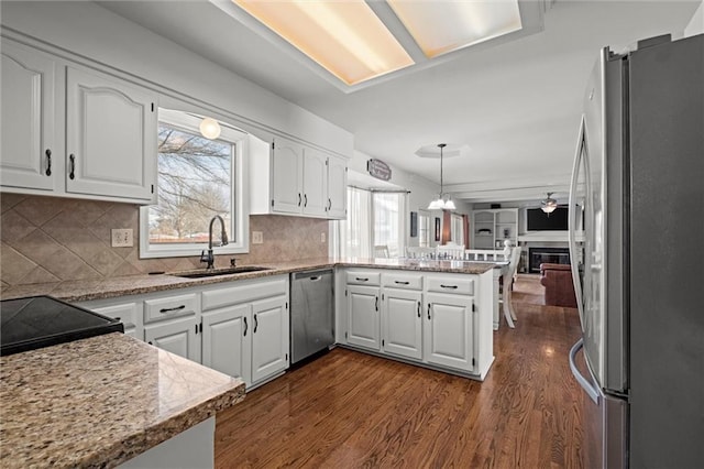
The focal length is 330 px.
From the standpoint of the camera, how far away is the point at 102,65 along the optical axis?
1873 mm

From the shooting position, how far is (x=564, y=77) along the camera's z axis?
2654 millimetres

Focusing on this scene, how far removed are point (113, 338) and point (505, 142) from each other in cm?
473

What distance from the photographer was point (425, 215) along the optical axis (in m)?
7.16

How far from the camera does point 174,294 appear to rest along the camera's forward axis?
1920 millimetres

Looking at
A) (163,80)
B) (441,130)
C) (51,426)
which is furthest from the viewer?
(441,130)

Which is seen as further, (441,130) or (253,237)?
(441,130)

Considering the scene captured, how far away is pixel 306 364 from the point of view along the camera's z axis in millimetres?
2854

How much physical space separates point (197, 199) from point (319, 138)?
142cm

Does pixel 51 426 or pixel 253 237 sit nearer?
pixel 51 426

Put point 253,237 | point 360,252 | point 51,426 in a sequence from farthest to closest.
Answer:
point 360,252 > point 253,237 > point 51,426

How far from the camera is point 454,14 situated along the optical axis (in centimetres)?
188

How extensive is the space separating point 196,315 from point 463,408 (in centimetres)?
179

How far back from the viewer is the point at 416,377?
263 cm

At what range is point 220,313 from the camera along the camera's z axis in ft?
7.11

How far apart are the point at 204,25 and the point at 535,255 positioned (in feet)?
37.0

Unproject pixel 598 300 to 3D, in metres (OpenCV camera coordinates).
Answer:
(0.80, 0.21, 1.08)

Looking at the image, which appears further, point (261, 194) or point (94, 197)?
point (261, 194)

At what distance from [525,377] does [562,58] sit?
7.87 ft

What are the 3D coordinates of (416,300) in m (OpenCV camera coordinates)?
(0.54, 0.55, 2.81)

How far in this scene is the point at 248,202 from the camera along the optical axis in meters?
3.11

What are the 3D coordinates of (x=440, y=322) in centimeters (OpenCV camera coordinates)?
(72, 71, 269)

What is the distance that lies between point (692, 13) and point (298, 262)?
321 cm
